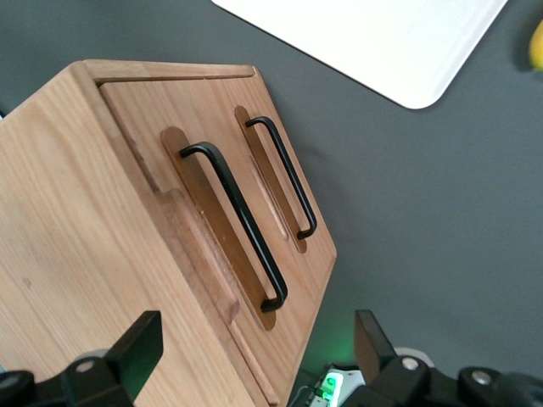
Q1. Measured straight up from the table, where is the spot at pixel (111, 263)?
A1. Its height is 34 centimeters.

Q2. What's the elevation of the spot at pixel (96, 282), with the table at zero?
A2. Its height is 34 centimeters.

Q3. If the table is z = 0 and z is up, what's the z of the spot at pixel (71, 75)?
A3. Its height is 34 centimeters.

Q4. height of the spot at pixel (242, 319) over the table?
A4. Its height is 31 centimeters.

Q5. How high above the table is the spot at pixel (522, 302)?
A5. Its height is 0 centimeters.

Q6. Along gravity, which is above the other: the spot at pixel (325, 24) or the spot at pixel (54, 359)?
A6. It's the spot at pixel (54, 359).

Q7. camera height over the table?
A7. The camera is at 51 centimeters.

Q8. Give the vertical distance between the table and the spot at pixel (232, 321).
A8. Its height is 32 centimeters.

